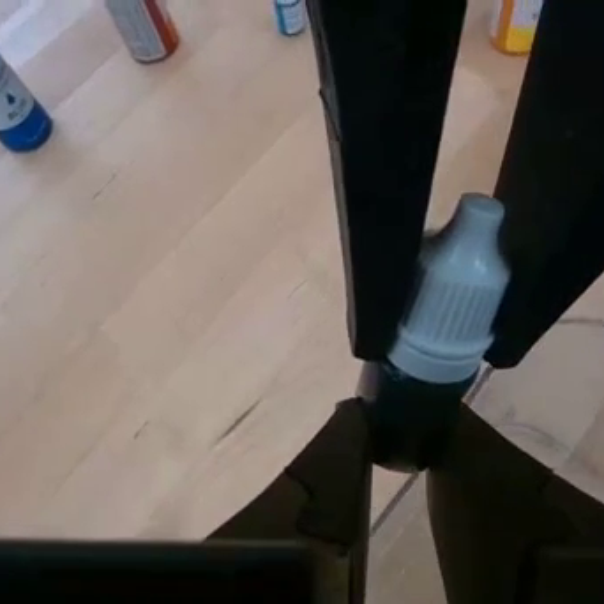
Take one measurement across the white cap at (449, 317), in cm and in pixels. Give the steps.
Physical size ≈ 2.8 cm
Edge pixels: (429, 382), (488, 197)
Size in pixels = √((488 − 429)² + (382 − 197)²) = 194 px
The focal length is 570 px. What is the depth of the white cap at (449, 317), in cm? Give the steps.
Depth = focal length × physical size / size in pixels = 570 × 2.8 / 194 = 8.2 cm
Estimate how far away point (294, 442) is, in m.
0.284
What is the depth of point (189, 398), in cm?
29.6
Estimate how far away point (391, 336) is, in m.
0.083
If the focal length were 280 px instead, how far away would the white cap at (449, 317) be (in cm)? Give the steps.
Depth = focal length × physical size / size in pixels = 280 × 2.8 / 194 = 4.0 cm
